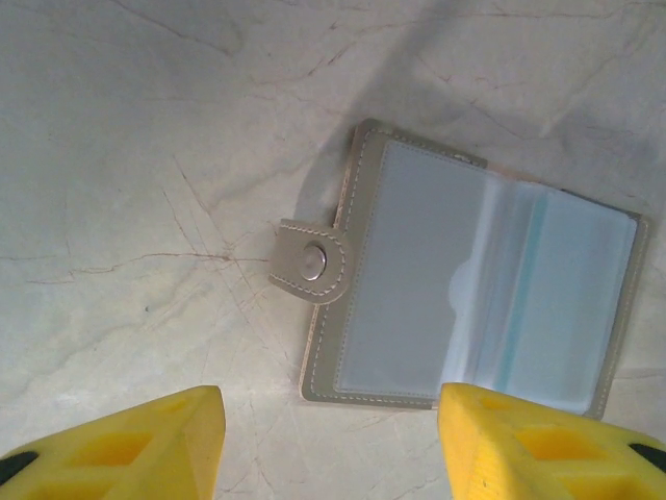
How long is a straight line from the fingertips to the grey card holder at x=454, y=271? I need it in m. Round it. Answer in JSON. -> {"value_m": 0.09}
